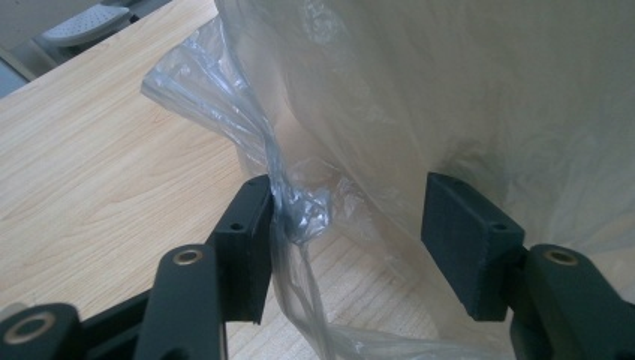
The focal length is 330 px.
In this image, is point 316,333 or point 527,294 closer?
point 527,294

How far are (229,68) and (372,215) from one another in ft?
0.345

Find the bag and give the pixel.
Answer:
[292,203]

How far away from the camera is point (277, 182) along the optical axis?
10.6cm

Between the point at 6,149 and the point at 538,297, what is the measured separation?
1.278 ft

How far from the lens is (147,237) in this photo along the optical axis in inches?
7.90

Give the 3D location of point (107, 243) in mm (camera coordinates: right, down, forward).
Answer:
(-134, 40, 204)

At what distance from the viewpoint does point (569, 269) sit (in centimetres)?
6.1

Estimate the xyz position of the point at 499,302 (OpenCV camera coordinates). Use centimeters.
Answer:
(4.2, 2.8, 7.5)

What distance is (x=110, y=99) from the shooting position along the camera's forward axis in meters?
0.294

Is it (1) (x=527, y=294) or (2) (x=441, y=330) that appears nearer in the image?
(1) (x=527, y=294)

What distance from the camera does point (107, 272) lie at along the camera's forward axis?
0.192 meters

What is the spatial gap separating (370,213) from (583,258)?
0.373 feet

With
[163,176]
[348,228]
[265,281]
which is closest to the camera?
[265,281]

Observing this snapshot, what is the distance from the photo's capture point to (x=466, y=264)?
80 mm

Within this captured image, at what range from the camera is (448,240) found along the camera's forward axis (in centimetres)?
9.0

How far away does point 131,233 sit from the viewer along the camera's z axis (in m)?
0.205

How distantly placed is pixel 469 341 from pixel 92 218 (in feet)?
0.776
